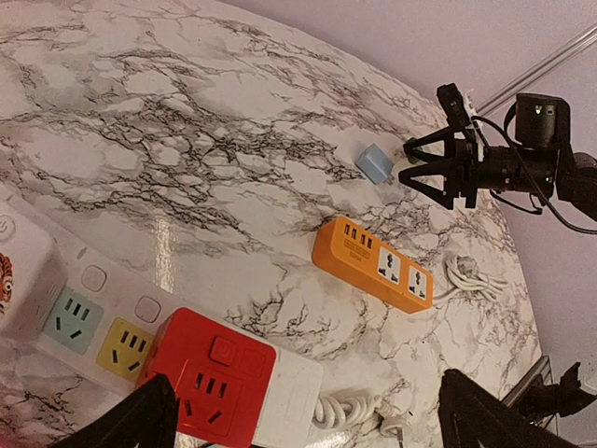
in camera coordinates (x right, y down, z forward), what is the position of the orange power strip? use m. (0.042, 0.020, 0.303)
